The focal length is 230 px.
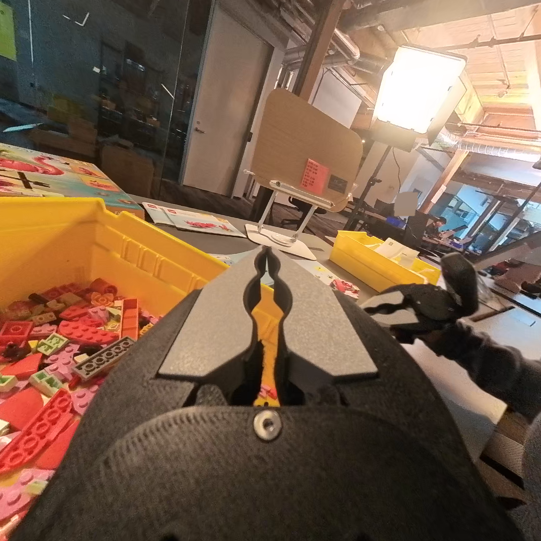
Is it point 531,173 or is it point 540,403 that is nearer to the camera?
point 540,403

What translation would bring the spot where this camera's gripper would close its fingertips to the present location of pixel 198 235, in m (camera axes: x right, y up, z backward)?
(-0.170, 0.067, -0.382)

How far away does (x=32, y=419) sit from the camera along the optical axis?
0.476 feet

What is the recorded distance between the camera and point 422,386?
0.062 metres

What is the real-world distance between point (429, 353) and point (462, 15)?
126.13 inches

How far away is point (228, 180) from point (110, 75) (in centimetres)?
217.9

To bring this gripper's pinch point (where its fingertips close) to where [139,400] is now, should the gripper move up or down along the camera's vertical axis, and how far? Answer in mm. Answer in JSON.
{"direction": "down", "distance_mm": 48}

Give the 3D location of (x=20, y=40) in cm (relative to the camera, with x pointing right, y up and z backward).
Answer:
(-325.2, 299.5, -295.8)

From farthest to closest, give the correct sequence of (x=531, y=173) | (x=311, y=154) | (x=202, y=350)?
(x=531, y=173) > (x=311, y=154) > (x=202, y=350)

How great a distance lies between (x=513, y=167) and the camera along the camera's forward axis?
15.603 ft

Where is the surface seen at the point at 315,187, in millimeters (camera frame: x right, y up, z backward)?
(134, 246, -672)

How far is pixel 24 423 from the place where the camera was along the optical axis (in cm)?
14.6

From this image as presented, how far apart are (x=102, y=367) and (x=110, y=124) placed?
4698mm

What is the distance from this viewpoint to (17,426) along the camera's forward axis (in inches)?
5.64

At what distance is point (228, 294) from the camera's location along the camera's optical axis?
9.3cm

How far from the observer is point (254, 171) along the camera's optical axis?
1.906ft

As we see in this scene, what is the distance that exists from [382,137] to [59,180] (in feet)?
3.715

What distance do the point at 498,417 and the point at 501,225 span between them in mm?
6725

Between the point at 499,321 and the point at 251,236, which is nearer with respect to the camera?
the point at 251,236

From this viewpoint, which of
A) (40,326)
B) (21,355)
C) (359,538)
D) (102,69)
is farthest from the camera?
(102,69)

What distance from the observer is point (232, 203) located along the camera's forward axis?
4037mm

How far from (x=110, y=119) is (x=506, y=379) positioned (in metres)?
4.909

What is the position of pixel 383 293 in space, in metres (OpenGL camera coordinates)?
(0.195, -0.040, -0.394)

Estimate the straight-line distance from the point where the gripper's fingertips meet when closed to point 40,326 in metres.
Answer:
0.222

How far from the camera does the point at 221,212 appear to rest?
3.358 m

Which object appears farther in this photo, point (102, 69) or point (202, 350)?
point (102, 69)

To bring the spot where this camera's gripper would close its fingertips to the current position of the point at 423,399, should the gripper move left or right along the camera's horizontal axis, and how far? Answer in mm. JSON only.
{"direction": "right", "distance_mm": 40}
